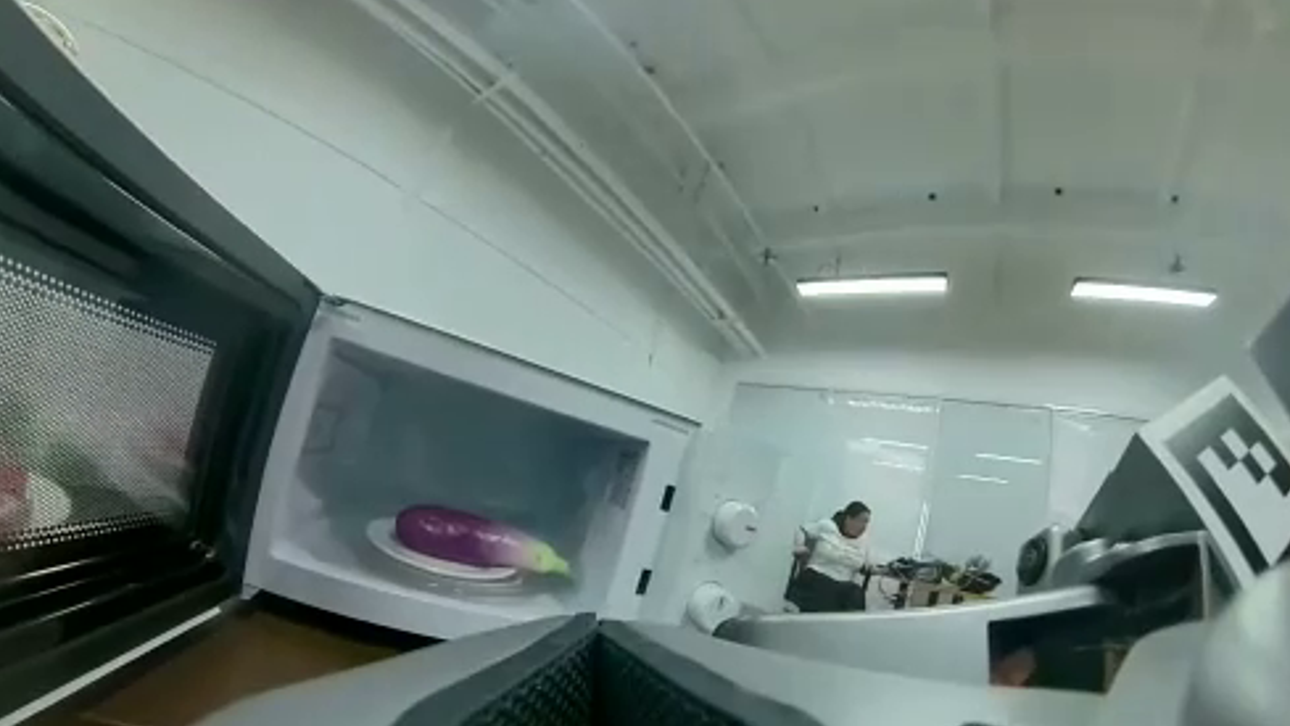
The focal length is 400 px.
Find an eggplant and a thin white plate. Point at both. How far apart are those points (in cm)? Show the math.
Eggplant: pixel (444, 534), depth ≈ 33.4 cm
Thin white plate: pixel (381, 529), depth ≈ 33.9 cm
Difference in the image plane ≈ 6.7 cm
Depth difference = 33.9 - 33.4 = 0.5 cm
Total distance = sqrt(difference in the image plane^2 + depth difference^2) = sqrt(6.7^2 + 0.5^2) = 6.7 cm
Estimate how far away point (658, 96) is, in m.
2.004
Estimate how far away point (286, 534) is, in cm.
26.4
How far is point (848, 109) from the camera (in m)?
2.176
